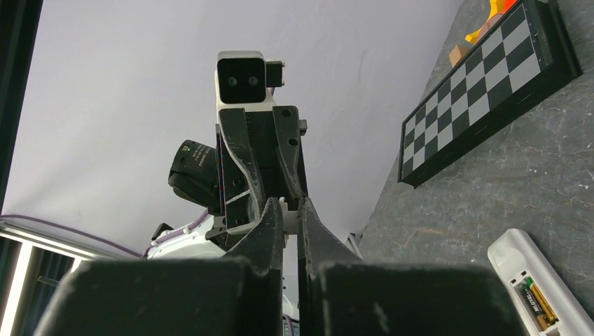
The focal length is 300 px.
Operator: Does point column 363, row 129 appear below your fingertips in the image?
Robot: no
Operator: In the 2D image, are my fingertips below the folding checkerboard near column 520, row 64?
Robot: yes
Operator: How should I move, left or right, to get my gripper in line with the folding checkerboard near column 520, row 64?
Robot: right
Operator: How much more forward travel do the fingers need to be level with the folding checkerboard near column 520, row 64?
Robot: ~0.252 metres
